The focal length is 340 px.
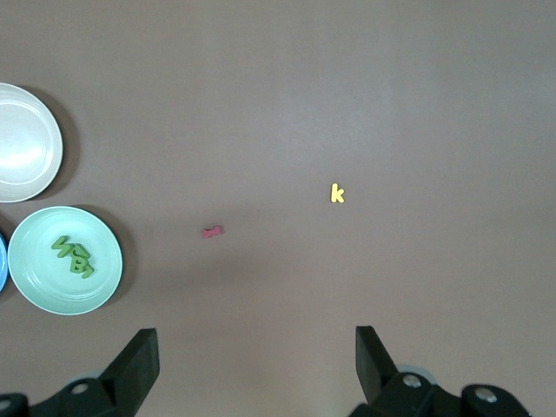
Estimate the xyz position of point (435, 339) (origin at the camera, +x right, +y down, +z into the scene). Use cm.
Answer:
(30.6, 25.4, 65.4)

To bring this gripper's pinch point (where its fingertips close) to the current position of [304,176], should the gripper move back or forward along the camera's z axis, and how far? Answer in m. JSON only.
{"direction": "forward", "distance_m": 0.440}

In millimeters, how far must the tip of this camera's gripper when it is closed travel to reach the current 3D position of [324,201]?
463

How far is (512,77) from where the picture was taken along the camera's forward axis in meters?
0.589

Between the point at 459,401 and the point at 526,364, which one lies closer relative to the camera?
the point at 459,401

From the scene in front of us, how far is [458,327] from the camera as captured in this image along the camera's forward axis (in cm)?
65.2

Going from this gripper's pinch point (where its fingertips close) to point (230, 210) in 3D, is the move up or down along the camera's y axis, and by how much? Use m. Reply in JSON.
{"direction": "up", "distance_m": 0.058}

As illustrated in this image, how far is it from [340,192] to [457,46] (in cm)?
32.4

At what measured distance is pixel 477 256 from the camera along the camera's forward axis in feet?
2.077

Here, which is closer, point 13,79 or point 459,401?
point 459,401

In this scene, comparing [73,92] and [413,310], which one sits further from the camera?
[413,310]

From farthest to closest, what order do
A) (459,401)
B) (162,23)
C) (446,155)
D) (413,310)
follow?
(413,310) > (446,155) > (162,23) > (459,401)

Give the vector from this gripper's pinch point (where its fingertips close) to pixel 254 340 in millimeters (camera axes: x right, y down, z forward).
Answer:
(-39, 191, 481)

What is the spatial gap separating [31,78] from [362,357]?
69.2cm

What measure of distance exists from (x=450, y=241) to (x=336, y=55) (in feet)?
1.308

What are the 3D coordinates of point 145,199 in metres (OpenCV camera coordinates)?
(-0.241, -0.019, 0.602)

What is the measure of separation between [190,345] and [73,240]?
29.1cm

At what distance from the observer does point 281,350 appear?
0.649 metres

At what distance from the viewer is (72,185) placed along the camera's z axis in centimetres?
59.6

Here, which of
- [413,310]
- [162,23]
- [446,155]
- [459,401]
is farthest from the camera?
[413,310]

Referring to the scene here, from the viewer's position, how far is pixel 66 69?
0.569 meters

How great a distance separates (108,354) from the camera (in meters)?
0.641

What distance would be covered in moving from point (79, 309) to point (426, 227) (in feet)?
2.151

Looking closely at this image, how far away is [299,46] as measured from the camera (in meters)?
0.574

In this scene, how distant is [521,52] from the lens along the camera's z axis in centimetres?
58.4

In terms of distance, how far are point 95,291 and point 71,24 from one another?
18.29 inches

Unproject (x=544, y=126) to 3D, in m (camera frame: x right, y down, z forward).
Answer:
(0.479, -0.151, 0.603)
